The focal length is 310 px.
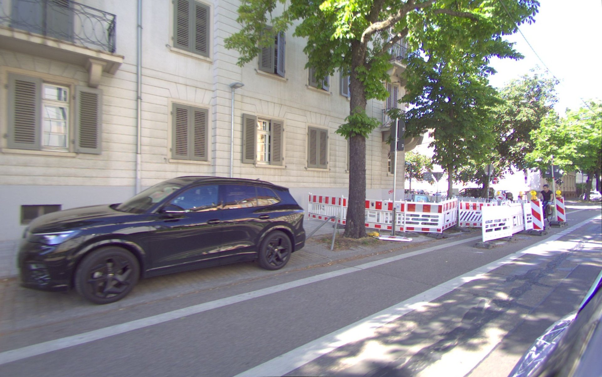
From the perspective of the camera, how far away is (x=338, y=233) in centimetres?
895

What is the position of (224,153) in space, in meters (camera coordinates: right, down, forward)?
(-2.46, -1.03, 10.49)

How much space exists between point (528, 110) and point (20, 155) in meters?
37.6

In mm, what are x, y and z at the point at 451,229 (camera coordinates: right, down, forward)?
(5807, 1605, 11707)

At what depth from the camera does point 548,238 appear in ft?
31.9

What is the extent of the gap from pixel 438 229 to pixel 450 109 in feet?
17.9

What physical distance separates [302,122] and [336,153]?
2361mm

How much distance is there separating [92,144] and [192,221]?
5.40 meters

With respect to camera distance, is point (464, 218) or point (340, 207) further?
point (464, 218)

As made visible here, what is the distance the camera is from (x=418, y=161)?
136 ft

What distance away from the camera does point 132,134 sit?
8889 millimetres

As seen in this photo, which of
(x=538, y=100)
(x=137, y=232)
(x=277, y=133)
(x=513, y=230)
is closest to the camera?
(x=137, y=232)

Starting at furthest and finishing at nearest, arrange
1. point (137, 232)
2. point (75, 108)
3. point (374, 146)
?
1. point (374, 146)
2. point (75, 108)
3. point (137, 232)

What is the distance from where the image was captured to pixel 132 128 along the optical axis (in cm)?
888

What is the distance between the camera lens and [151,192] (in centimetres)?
568

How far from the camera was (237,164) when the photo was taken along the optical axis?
1081cm

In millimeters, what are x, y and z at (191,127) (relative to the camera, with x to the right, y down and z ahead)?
(-3388, -1758, 9952)

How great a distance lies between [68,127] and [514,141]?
36386 mm

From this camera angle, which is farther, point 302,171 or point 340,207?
point 302,171

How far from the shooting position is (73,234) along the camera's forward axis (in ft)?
12.5

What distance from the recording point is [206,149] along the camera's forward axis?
10.3m

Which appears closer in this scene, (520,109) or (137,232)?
(137,232)

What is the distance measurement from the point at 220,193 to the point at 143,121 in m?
4.83
